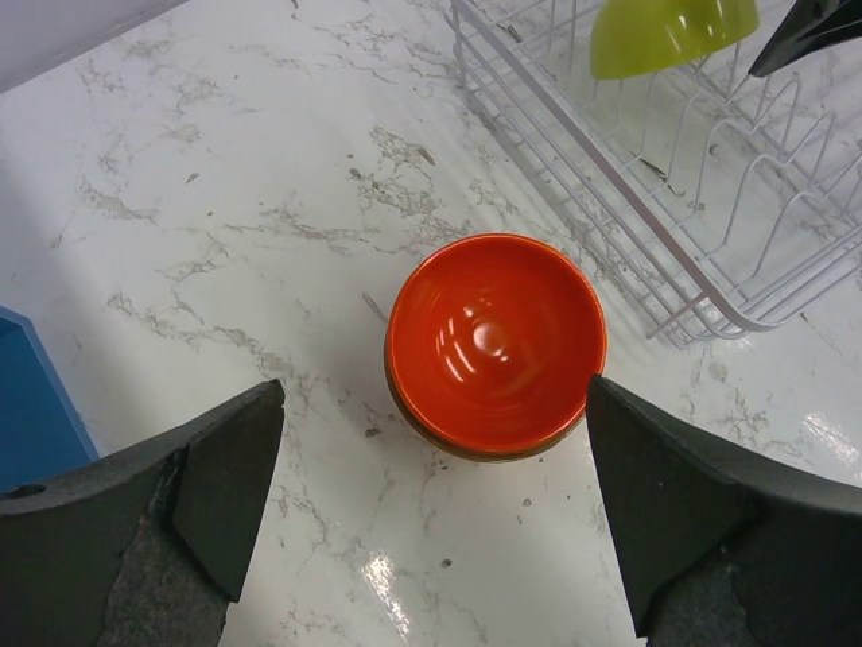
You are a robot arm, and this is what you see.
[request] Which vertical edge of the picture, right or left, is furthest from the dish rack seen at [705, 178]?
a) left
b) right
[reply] a
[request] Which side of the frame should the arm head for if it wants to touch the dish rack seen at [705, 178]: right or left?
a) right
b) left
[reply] a
